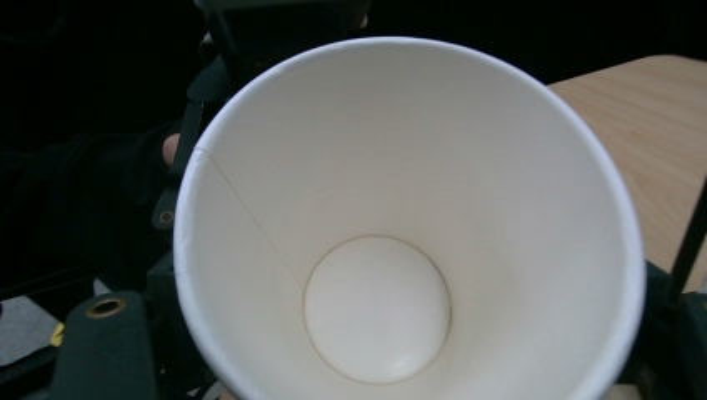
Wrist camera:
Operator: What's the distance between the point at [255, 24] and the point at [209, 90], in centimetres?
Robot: approximately 4.0 centimetres
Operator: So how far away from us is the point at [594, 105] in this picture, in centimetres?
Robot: approximately 43.0 centimetres
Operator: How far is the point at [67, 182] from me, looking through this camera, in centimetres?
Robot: approximately 30.6 centimetres
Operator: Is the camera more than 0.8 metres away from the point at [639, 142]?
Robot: nope
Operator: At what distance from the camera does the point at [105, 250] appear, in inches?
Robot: approximately 13.3 inches
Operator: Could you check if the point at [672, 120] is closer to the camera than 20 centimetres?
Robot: nope
